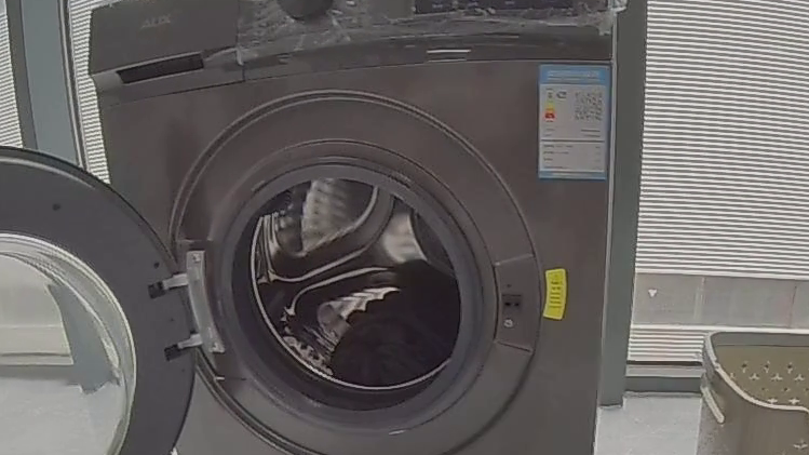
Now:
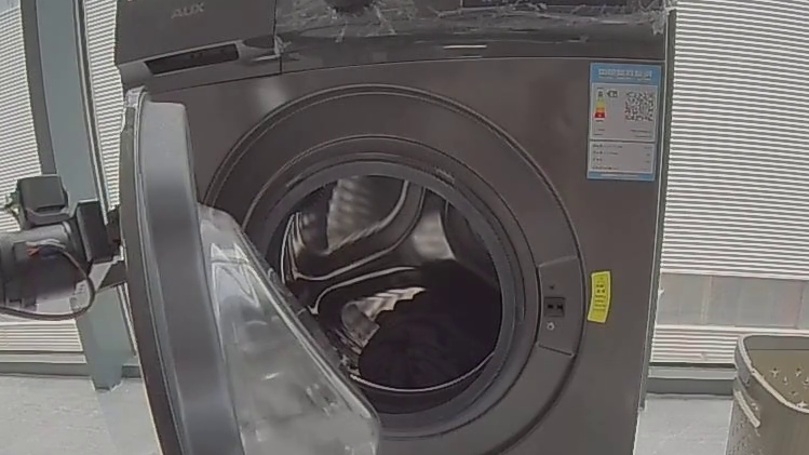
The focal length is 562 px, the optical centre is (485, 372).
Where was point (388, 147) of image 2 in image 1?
[347, 151]
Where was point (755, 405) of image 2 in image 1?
[720, 401]
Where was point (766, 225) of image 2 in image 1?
[742, 223]
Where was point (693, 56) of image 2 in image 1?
[677, 56]
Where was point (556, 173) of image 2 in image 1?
[509, 173]
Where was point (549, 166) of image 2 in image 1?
[502, 167]
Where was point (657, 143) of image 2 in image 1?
[611, 142]
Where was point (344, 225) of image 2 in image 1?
[319, 227]
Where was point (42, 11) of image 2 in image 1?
[28, 18]
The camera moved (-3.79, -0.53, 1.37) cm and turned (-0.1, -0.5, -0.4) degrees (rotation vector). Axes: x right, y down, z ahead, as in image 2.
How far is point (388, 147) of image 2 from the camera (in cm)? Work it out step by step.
In image 1: (347, 151)
Lens distortion: too large to triangulate
Depth ≈ 53.5 cm
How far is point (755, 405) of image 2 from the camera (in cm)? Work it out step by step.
In image 1: (720, 401)
Lens distortion: too large to triangulate
Depth ≈ 69.3 cm
